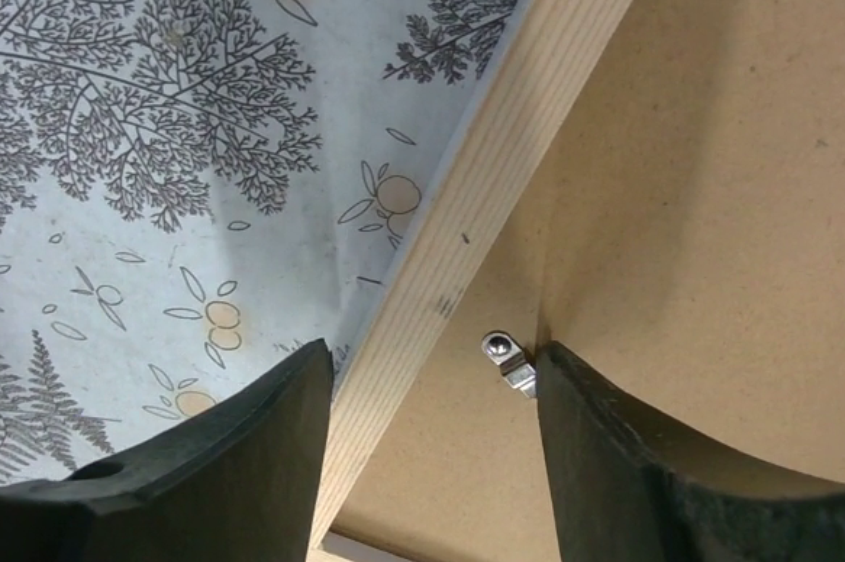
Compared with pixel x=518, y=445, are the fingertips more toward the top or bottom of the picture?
top
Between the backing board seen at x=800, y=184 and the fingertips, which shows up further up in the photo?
the backing board seen at x=800, y=184
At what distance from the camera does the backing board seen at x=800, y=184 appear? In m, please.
0.125 meters
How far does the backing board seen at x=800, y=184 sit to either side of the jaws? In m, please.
0.074 meters right
